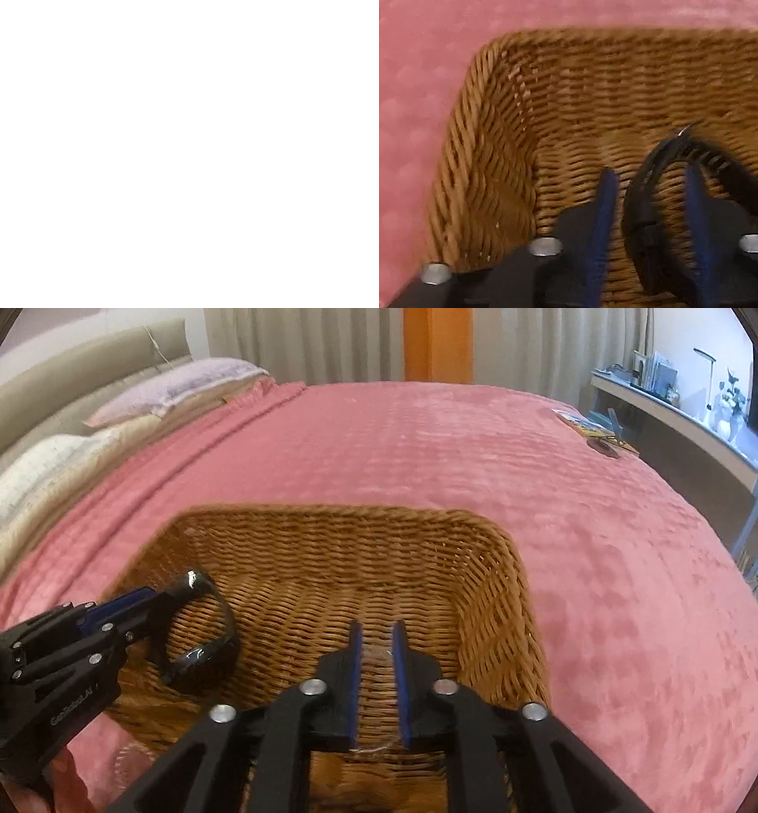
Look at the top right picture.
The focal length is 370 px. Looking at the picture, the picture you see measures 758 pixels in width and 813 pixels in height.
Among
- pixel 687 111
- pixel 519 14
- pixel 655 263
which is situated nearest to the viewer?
pixel 655 263

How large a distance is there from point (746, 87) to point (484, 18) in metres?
0.244

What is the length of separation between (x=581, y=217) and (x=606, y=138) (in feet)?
0.392

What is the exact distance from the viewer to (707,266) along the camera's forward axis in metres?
0.078

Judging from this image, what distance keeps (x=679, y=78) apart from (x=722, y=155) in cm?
7.7

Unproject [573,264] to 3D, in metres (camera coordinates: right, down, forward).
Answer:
(0.000, 0.027, 0.085)

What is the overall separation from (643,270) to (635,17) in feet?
0.847

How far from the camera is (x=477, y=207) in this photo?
0.138 metres

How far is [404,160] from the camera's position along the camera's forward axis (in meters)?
0.218

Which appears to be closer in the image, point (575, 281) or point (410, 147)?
point (575, 281)

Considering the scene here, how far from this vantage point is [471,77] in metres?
0.173

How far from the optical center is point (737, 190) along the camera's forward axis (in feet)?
0.463

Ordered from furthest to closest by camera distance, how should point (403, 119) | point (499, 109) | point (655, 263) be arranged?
1. point (403, 119)
2. point (499, 109)
3. point (655, 263)

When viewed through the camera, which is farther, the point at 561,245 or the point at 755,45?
the point at 755,45

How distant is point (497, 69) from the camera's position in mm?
184

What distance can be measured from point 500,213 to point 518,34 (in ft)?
0.332

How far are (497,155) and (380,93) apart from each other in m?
0.156

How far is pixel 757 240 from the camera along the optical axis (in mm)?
77

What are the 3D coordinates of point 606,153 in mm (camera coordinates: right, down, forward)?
(21, 0, 209)

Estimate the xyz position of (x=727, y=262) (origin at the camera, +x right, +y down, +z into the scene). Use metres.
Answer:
(0.036, 0.027, 0.078)

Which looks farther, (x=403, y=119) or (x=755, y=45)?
(x=403, y=119)

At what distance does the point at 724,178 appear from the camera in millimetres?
146

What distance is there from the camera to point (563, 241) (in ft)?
0.309
